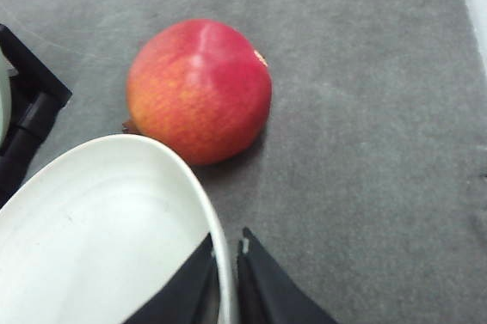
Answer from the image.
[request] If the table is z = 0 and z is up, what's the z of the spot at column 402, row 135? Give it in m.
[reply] about 0.000 meters
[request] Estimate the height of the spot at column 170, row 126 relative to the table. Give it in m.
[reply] about 0.052 meters
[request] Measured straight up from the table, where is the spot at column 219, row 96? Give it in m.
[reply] about 0.054 meters
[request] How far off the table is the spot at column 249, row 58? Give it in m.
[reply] about 0.050 meters
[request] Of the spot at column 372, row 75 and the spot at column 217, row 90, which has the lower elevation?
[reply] the spot at column 372, row 75
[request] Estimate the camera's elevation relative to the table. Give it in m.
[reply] about 0.176 meters
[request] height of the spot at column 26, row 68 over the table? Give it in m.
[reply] about 0.044 meters
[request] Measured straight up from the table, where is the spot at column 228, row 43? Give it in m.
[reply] about 0.060 meters
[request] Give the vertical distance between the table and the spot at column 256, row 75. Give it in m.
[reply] about 0.045 meters
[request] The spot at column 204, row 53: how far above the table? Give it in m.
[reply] about 0.067 meters
